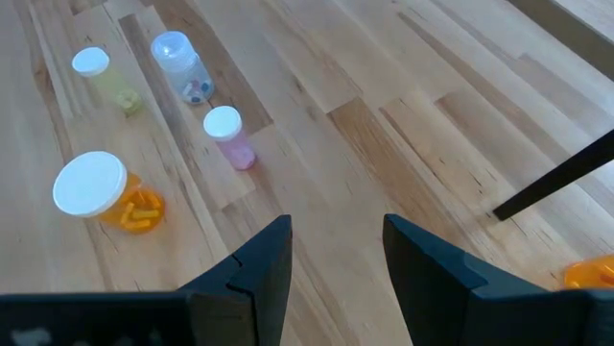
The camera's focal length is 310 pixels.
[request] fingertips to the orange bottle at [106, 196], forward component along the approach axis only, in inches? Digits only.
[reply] 3.3
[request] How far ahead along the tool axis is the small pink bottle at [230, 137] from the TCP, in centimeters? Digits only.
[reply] 12.1
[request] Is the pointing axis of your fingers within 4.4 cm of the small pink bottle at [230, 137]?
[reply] No
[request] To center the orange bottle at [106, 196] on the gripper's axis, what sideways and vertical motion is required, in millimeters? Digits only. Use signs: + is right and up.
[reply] -144, -27
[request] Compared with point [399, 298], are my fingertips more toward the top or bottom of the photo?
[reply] Top
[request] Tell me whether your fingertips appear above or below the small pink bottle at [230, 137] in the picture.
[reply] Below
